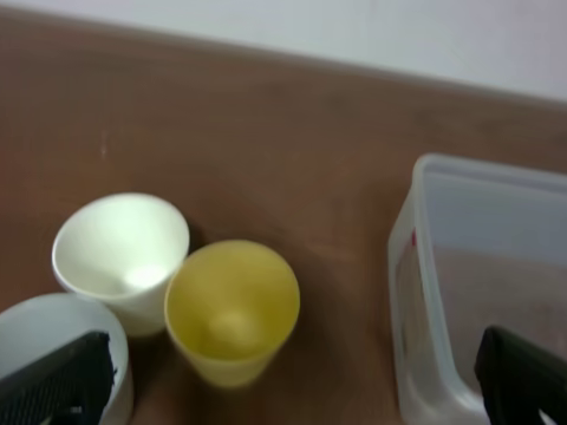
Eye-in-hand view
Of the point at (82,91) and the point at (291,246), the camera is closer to the point at (291,246).
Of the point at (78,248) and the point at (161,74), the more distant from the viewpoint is the point at (161,74).
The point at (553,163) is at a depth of 47.2 centimetres.
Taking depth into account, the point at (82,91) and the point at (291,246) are 31.5 centimetres apart.
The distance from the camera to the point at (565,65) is 52.5 centimetres.
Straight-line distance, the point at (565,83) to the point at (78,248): 65.0 centimetres.
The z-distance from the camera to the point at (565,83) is 54.4 centimetres.
